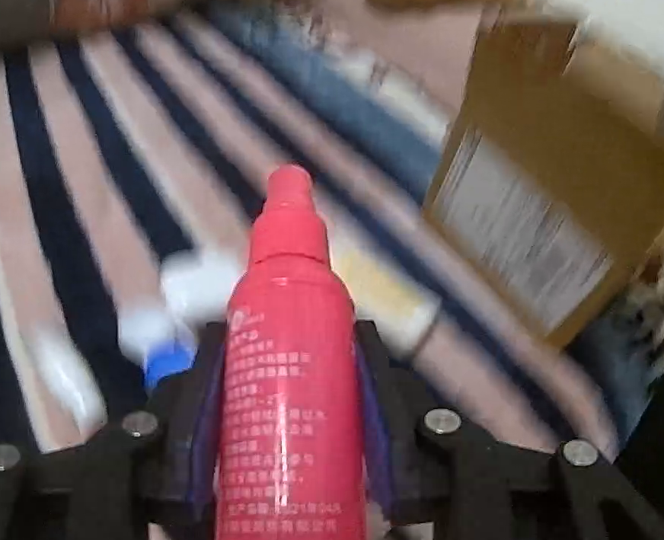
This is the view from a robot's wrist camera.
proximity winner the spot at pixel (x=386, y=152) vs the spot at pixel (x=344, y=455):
The spot at pixel (x=344, y=455)
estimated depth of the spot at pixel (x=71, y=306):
24.3 centimetres
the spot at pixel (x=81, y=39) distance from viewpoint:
46.0 centimetres
